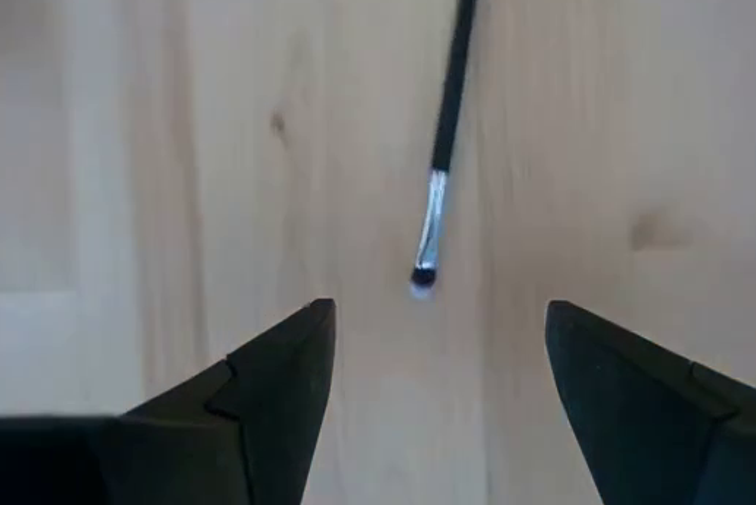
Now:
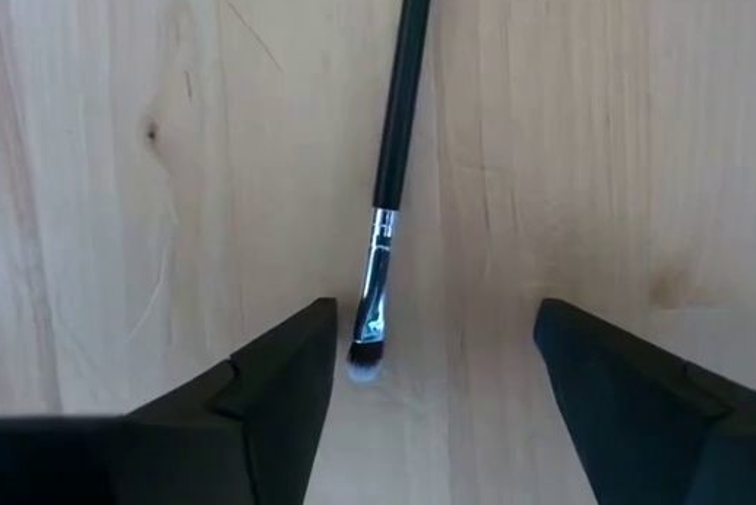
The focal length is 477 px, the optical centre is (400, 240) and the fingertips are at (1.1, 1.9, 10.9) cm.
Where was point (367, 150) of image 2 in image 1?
[427, 131]
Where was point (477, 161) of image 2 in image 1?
[502, 140]
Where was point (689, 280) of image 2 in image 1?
[657, 225]
